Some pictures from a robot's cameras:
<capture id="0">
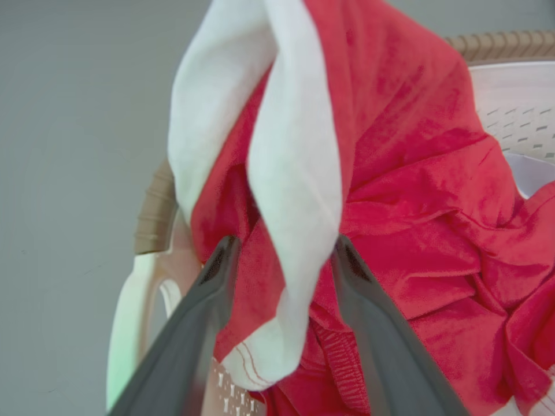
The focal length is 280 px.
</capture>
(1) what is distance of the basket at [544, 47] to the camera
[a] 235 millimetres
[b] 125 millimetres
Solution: [b]
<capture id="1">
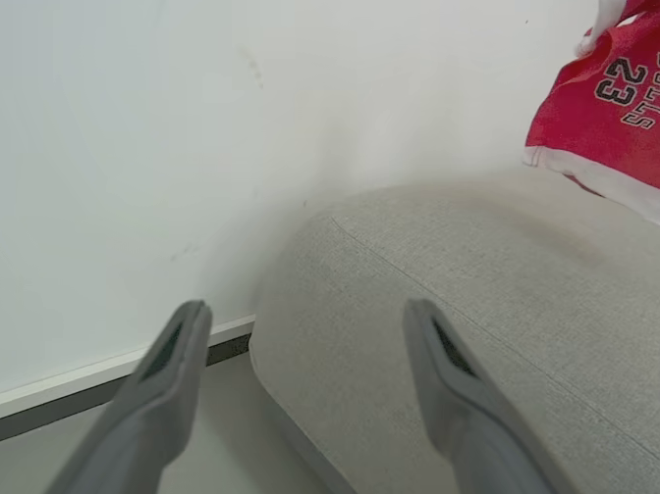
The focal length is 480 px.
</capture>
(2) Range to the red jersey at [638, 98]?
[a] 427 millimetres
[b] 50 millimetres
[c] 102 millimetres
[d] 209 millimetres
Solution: [a]
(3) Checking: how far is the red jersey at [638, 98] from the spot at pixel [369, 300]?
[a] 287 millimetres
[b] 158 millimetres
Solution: [a]
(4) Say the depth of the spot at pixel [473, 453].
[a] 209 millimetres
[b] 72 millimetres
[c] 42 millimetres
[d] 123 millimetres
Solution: [b]
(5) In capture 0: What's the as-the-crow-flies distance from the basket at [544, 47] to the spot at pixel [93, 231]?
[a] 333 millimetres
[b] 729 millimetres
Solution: [a]
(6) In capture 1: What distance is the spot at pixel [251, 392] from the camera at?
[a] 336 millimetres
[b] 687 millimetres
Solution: [b]
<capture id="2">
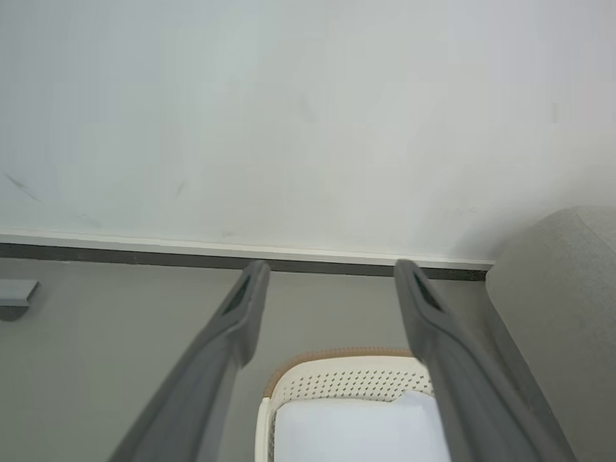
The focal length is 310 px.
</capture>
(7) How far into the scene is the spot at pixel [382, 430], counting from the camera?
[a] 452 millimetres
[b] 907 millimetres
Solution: [a]
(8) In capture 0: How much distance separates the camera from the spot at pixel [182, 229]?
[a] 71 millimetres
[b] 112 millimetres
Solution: [b]
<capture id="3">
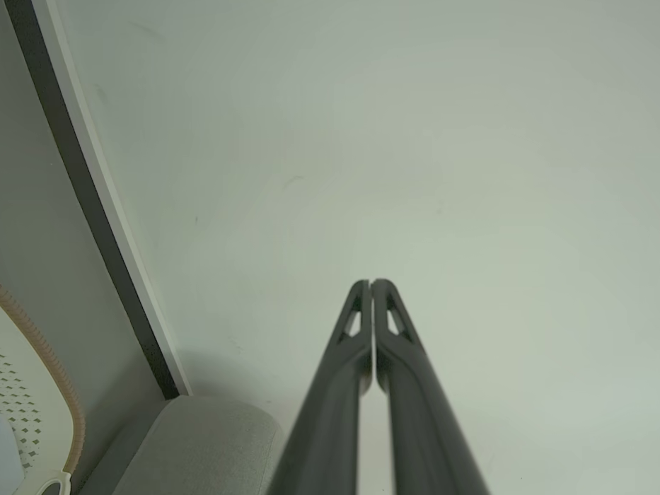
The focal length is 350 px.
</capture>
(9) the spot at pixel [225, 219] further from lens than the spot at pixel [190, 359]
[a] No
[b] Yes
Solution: [a]
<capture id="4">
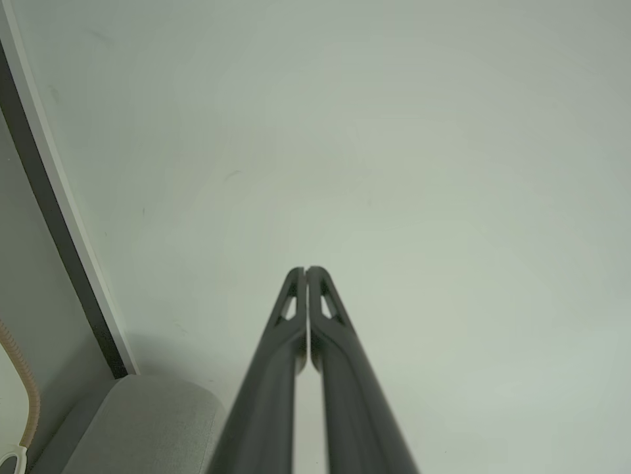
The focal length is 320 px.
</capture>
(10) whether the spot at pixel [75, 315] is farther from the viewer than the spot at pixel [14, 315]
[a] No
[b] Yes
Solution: [b]
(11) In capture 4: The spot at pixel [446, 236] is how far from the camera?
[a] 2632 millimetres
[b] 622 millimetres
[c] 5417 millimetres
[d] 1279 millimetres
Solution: [b]
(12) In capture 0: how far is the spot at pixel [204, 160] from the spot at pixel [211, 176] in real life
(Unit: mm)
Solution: 6 millimetres
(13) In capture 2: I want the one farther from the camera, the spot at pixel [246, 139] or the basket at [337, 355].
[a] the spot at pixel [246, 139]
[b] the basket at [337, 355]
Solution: [a]
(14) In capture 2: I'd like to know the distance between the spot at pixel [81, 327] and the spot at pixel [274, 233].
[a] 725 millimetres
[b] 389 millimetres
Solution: [b]
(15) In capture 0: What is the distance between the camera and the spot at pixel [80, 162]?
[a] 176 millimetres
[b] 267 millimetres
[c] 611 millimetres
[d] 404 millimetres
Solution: [b]
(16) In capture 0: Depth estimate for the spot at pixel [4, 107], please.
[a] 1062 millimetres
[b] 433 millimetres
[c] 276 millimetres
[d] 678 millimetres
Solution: [c]
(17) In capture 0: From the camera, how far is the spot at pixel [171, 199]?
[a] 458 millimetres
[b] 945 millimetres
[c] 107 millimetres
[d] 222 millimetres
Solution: [c]
